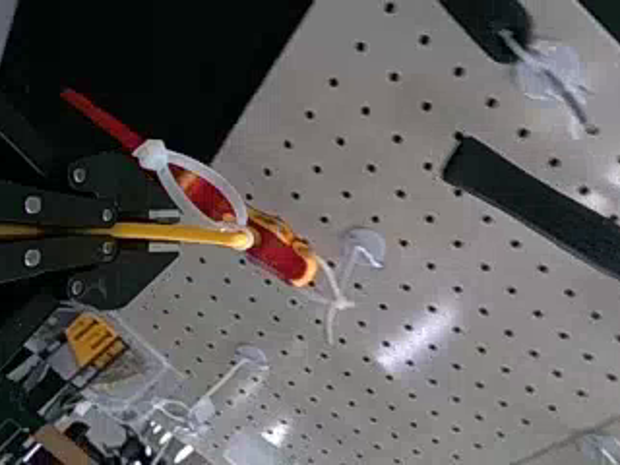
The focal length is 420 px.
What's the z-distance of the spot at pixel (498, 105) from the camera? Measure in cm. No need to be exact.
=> 27 cm.
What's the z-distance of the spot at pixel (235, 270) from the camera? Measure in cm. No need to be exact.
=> 41 cm.
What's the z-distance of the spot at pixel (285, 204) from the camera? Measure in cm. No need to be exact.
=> 36 cm.
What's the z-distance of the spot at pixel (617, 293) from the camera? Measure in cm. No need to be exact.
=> 30 cm.
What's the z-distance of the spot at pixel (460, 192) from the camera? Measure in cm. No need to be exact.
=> 31 cm.
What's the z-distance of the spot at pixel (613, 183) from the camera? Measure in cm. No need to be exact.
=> 27 cm.
